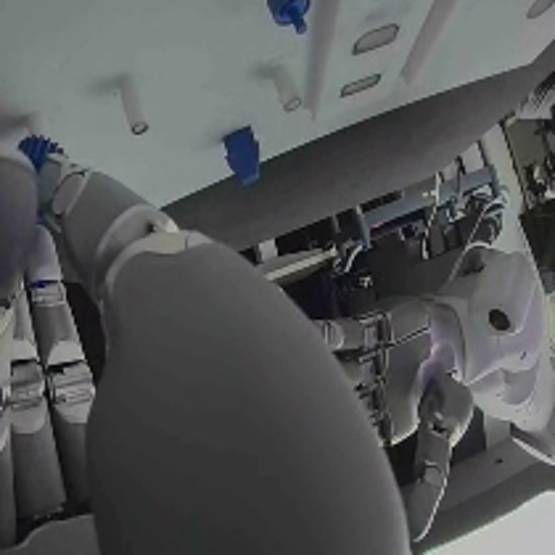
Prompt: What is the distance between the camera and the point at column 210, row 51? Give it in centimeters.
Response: 13.2 centimeters

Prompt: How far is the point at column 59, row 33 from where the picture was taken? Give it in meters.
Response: 0.085 meters

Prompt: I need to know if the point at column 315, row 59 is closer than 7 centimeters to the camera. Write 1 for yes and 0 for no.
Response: 0

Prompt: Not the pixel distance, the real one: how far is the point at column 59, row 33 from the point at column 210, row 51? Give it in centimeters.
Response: 6.2 centimeters

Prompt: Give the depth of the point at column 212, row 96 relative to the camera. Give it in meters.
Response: 0.162 meters

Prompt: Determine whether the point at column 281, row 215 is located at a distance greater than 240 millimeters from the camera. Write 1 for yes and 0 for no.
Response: 1

